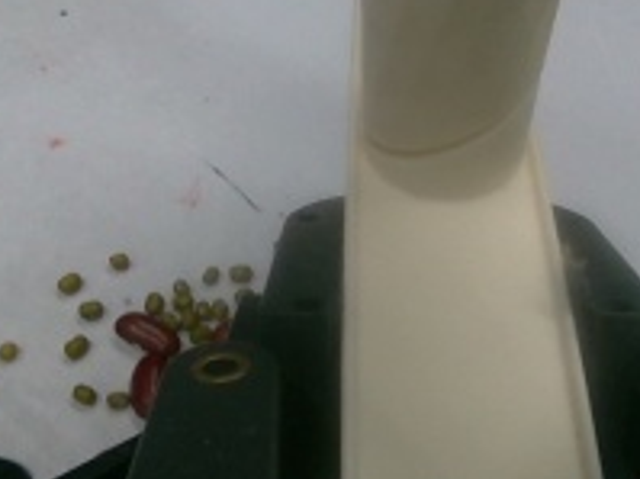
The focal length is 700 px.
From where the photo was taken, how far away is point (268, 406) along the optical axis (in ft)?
0.220

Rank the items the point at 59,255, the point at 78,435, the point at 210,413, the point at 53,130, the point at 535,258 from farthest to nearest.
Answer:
the point at 53,130
the point at 59,255
the point at 78,435
the point at 535,258
the point at 210,413

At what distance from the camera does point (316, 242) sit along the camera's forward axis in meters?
0.096

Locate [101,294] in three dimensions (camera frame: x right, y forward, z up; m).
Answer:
(-0.054, 0.178, -0.014)

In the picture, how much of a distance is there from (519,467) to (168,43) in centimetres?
20.7

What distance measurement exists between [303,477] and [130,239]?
0.408ft

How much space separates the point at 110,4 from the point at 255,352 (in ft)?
0.691

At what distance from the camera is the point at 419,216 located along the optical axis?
0.307ft

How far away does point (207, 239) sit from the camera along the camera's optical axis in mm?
192

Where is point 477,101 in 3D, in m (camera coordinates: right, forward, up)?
(0.020, 0.089, 0.018)

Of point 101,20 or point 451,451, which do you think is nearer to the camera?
point 451,451

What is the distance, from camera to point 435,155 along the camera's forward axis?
0.097 meters

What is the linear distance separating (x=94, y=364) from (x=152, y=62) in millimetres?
112

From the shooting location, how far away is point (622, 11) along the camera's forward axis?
0.296 m

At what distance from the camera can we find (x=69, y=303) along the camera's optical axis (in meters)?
0.175

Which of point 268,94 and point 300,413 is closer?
point 300,413

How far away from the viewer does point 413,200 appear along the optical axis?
0.095 m

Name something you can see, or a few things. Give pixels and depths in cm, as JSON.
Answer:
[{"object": "cream brush handle", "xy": [467, 335], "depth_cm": 8.2}]
